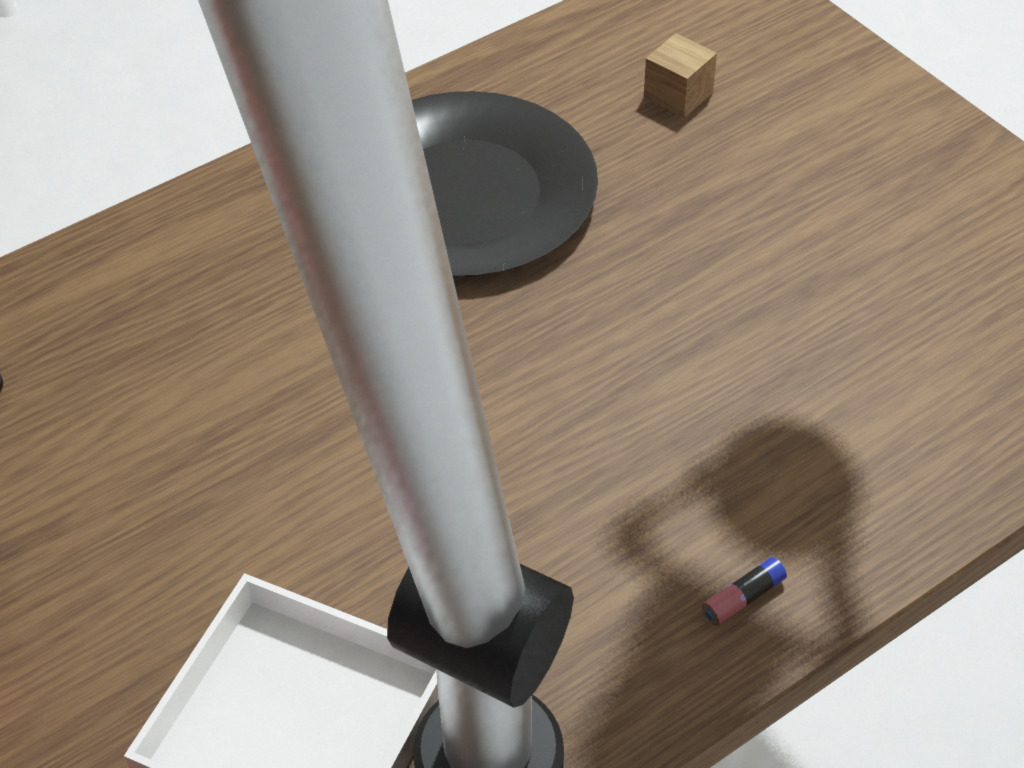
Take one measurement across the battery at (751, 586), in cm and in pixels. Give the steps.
Physical size ≈ 5.2 cm
Edges: (706, 617), (782, 565)
Size in pixels = √((782 - 706)² + (617 - 565)²) = 92 px
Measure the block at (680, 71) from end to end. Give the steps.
Physical size ≈ 5.0 cm
Edges: (663, 107), (695, 43)
Size in pixels = √((695 - 663)² + (107 - 43)²) = 72 px
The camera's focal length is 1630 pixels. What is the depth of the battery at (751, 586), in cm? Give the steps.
Distance from the camera = focal length × physical size / size in pixels = 1630 × 5.2 / 92 = 92.1 cm
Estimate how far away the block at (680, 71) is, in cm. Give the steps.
Distance from the camera = focal length × physical size / size in pixels = 1630 × 5.0 / 72 = 113.2 cm
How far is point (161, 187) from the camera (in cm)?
111.7
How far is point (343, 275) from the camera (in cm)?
45.2
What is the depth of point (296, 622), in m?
0.89
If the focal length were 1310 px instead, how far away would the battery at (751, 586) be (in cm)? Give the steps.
Distance from the camera = focal length × physical size / size in pixels = 1310 × 5.2 / 92 = 74.0 cm
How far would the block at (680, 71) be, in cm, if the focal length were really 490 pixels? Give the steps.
Distance from the camera = focal length × physical size / size in pixels = 490 × 5.0 / 72 = 34.0 cm
